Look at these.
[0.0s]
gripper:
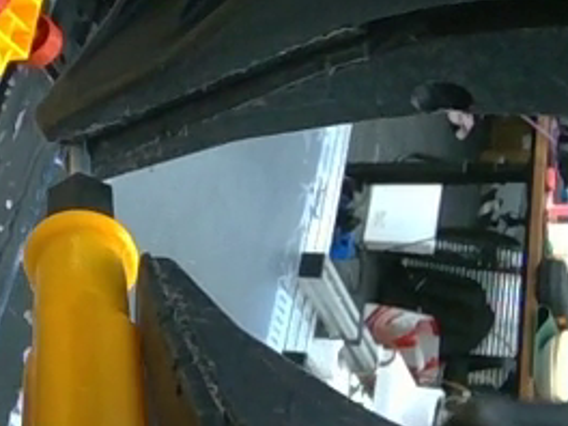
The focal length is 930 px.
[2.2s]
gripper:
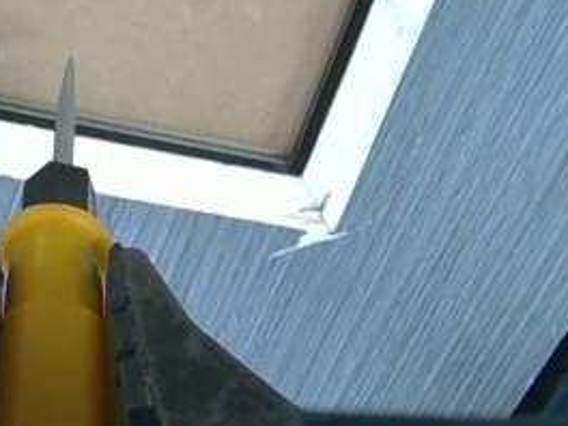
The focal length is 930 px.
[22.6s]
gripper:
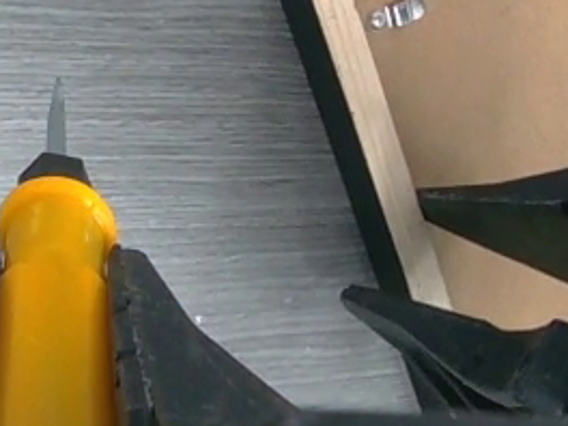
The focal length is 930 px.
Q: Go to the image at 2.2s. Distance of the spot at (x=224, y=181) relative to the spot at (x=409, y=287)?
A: roughly 3.5 inches
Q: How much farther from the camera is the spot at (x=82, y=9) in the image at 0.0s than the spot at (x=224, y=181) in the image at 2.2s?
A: 13.5 inches
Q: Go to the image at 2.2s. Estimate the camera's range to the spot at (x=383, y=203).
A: roughly 11.5 inches
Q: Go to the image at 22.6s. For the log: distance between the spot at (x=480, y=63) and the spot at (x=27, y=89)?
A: roughly 6.8 inches
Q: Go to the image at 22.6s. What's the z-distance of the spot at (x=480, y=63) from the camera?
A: roughly 14.6 inches
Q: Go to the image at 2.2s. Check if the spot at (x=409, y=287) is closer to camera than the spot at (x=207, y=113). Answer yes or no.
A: no
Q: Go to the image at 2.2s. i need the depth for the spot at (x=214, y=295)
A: roughly 11.5 inches
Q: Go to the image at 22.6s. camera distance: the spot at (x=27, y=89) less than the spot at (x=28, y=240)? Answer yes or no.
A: no
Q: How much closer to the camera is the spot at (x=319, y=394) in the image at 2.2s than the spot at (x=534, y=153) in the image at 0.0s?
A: 112.6 inches
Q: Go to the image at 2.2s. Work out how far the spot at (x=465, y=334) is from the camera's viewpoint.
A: roughly 12.9 inches
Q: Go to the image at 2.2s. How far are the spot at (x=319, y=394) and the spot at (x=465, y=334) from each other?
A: roughly 2.0 inches
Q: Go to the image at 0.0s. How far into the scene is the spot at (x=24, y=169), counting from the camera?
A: roughly 22.1 inches
